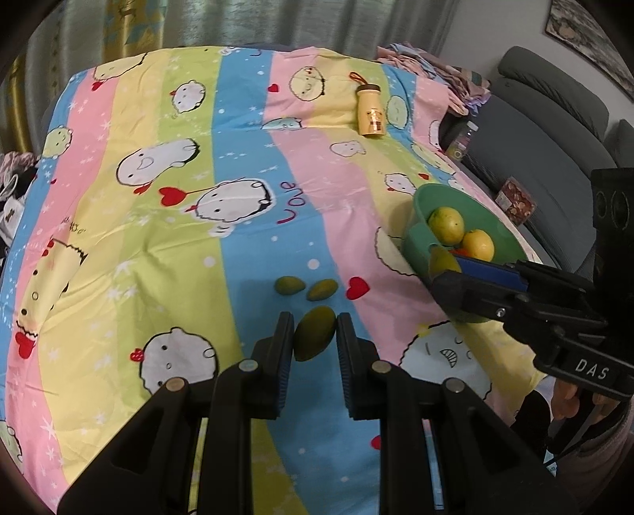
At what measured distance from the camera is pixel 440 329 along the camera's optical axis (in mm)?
212

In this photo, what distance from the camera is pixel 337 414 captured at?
0.175 metres

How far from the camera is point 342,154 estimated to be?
44.1cm

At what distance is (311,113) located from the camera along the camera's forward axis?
52.0 cm

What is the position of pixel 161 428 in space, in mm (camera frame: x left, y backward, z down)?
(43, -44, 46)

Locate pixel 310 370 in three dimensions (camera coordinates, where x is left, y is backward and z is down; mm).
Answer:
(6, -198, 98)

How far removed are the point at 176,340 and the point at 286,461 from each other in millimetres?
139

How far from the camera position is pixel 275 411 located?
0.217 ft

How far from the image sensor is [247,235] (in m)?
0.245

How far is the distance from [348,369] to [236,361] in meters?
0.147

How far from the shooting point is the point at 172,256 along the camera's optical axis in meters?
0.212

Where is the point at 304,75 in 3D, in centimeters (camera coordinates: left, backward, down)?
(3.1, -44.5, -42.6)

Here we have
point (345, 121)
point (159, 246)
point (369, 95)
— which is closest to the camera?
point (159, 246)

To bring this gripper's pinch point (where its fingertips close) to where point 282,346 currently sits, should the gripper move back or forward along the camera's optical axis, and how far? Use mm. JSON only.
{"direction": "back", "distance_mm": 40}

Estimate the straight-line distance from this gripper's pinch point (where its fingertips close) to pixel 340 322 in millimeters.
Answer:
22

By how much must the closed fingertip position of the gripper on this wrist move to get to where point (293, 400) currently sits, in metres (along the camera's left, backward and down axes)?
(0.020, -0.047, 0.083)

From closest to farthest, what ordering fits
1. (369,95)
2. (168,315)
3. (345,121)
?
(168,315), (369,95), (345,121)

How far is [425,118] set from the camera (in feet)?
2.115

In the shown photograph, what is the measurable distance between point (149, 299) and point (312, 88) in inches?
21.68

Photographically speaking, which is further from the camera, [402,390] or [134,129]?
[134,129]

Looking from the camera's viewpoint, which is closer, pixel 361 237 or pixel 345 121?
pixel 361 237

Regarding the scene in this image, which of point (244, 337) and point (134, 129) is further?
point (134, 129)

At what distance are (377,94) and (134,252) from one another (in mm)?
606

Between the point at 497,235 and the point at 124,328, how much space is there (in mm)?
487

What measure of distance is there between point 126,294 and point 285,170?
28.3cm

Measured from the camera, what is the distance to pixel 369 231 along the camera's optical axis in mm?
290

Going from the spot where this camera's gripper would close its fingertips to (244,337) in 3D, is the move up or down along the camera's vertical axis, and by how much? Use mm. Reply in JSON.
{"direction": "down", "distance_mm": 36}
